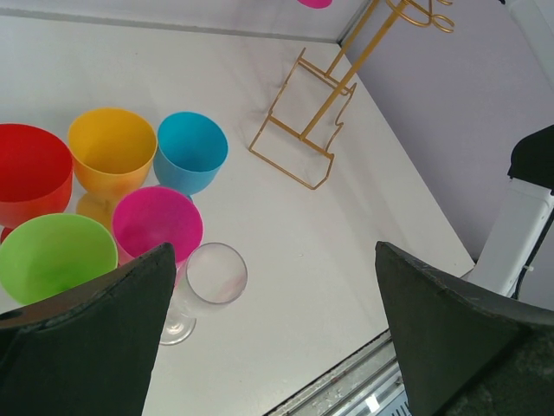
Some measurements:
1. Which way must the camera pan, left or right, for the yellow bowl near column 112, row 142 to arrive at the middle of the frame?
left
2. Swinging the camera right or left: which one points it more at the blue bowl near column 193, row 146?
left
